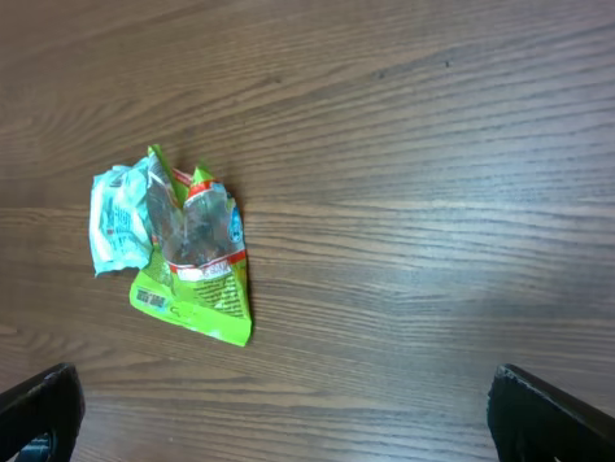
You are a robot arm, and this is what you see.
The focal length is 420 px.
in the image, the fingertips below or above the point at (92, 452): above
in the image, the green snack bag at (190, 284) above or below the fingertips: above
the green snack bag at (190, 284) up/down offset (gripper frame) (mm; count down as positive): 130
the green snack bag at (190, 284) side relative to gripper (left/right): left
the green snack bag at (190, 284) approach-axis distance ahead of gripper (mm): 253
